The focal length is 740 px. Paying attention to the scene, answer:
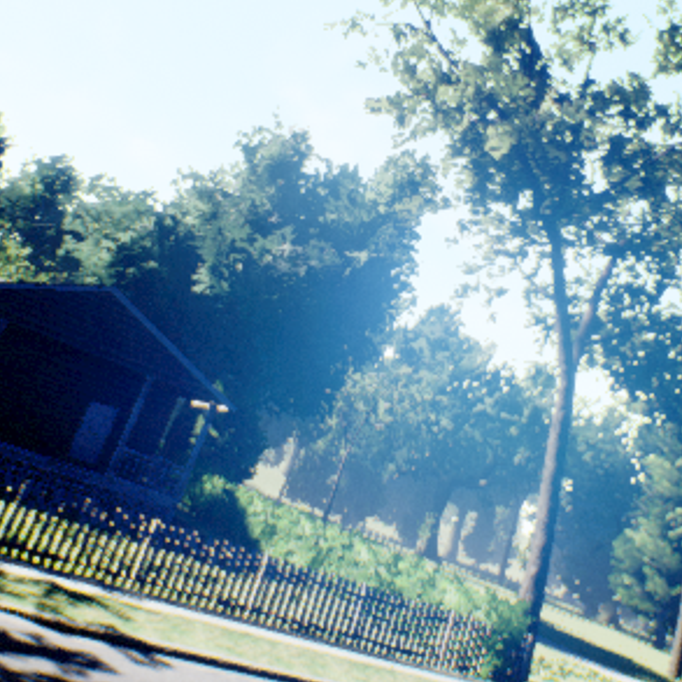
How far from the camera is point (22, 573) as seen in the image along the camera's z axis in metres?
12.9

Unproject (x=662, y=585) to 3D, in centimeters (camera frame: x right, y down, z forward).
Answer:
(2823, 2061, 6819)

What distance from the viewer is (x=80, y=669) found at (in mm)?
9676

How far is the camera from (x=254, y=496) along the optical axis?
1279 inches

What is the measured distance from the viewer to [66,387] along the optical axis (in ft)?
97.8

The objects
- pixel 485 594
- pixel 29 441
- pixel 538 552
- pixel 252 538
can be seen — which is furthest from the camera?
pixel 252 538

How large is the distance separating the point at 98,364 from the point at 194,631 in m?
18.2

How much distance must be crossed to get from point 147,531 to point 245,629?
256 centimetres

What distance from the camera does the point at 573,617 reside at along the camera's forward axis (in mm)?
71897

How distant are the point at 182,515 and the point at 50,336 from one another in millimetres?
12847

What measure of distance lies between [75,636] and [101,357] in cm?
1571

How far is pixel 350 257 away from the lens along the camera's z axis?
41998 millimetres

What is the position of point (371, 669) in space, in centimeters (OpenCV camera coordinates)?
(61, 597, 1515)

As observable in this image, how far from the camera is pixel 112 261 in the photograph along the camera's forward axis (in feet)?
142

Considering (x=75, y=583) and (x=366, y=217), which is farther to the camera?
(x=366, y=217)

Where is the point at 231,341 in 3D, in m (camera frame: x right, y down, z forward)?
(-6.12, -0.39, 42.96)

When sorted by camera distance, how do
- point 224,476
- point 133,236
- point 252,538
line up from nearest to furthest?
point 252,538 < point 224,476 < point 133,236

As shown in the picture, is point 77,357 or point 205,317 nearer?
point 77,357

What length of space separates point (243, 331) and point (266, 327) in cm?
206

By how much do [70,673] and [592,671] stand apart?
25.3 meters

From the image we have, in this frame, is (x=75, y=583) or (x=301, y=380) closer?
(x=75, y=583)

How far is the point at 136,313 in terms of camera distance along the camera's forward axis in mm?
25511

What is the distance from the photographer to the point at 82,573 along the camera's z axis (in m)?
14.6
